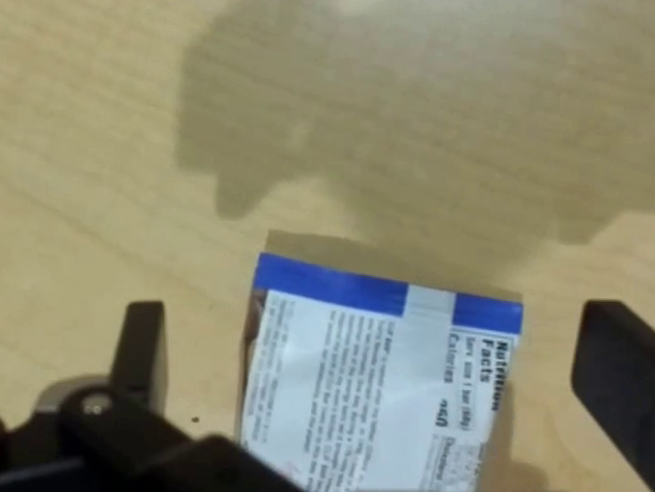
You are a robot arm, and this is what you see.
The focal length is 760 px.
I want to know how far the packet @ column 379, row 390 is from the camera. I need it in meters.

The depth is 0.212 metres.

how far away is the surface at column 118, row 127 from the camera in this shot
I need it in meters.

The surface at column 118, row 127 sits about 0.215 metres away.

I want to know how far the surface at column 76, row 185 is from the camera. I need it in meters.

Its depth is about 0.215 metres.

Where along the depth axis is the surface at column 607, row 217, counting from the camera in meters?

It's 0.217 metres away.

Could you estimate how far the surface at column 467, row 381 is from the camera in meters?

Roughly 0.213 metres.

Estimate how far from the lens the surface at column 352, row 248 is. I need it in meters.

Close to 0.216 metres.

